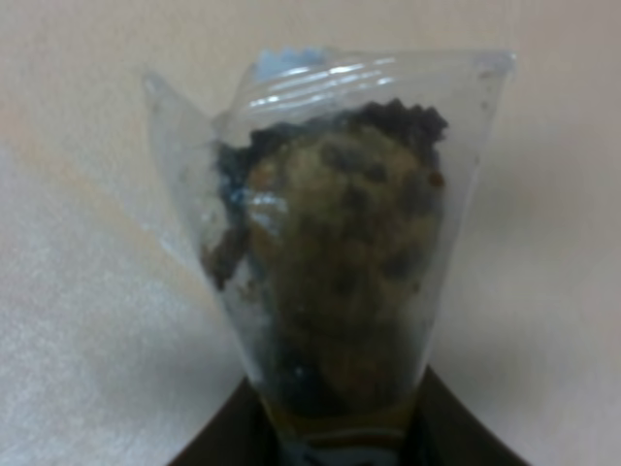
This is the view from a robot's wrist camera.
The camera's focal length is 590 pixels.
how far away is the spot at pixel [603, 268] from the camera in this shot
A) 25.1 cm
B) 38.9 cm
A

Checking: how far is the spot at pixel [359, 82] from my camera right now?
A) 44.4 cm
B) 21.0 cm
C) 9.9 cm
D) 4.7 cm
B

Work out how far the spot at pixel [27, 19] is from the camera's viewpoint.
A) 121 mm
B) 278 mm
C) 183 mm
C

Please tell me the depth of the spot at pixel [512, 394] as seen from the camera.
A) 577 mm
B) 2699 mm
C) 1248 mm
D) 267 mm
D

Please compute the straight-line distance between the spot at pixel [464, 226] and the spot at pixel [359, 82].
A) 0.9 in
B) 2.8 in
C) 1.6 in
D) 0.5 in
B

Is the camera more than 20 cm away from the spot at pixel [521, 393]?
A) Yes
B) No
A

